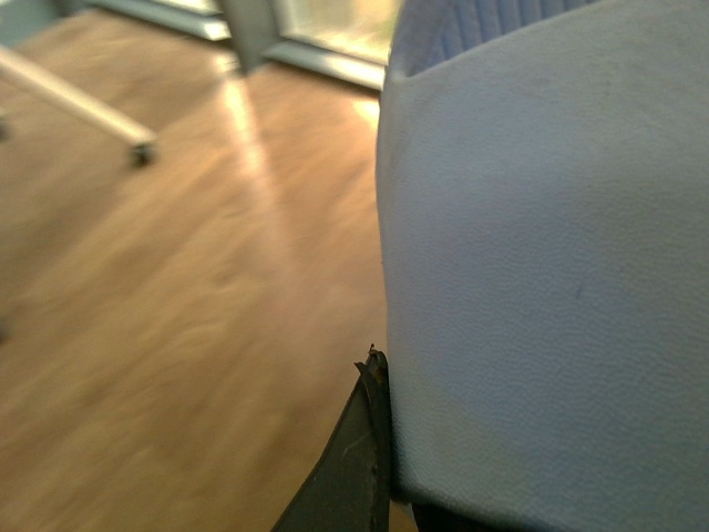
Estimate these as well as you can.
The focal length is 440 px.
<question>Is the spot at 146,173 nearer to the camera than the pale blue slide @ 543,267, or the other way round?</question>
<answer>Closer: the pale blue slide @ 543,267</answer>
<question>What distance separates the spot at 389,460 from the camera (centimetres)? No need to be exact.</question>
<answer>The camera is 7 centimetres from the spot at 389,460.</answer>
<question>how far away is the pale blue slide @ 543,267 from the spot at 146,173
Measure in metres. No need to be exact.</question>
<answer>1.02 metres or so.</answer>
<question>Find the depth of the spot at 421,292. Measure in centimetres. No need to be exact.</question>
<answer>Its depth is about 7 centimetres.</answer>
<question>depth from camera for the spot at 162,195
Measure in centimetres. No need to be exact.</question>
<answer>90 centimetres, roughly.</answer>
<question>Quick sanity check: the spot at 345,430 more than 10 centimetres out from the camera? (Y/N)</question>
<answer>N.</answer>
